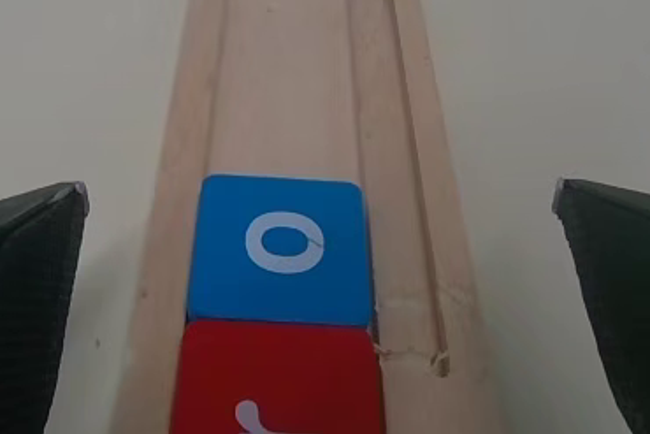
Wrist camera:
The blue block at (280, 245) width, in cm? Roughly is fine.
3cm
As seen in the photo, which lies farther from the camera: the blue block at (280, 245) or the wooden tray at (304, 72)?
the wooden tray
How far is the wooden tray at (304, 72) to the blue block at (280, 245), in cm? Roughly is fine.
6cm
